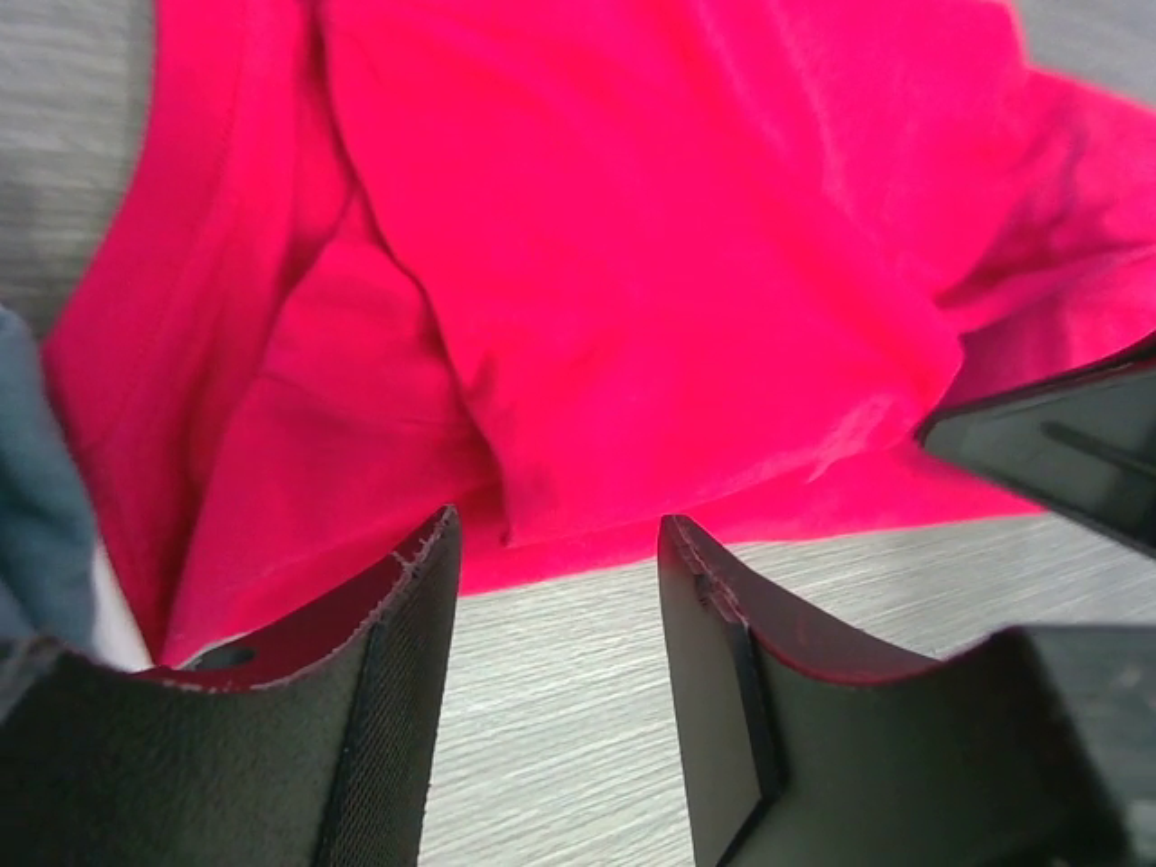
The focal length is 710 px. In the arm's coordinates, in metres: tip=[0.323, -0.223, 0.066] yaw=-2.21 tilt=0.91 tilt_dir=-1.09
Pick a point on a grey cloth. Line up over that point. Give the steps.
Grey cloth: pixel (46, 513)
Where the gripper would land: (511, 504)
Error right in the picture ≈ -0.091 m
Error up in the picture ≈ 0.006 m
Picture right, in the arm's axes = (cos(yaw), sin(yaw)) = (cos(-2.21), sin(-2.21)) = (-0.597, -0.803)
Picture up, in the arm's axes = (-sin(yaw), cos(yaw)) = (0.803, -0.597)
Move = error right × picture right + error up × picture up = -0.091 × (-0.597, -0.803) + 0.006 × (0.803, -0.597) = (0.059, 0.069) m
Goal = tip + move = (0.323, -0.223) + (0.059, 0.069) = (0.382, -0.154) m
Distance to move = √(0.059² + 0.069²) = 0.091 m
Already lined up (within 0.02 m)? 0.091 ≥ 0.02, so no
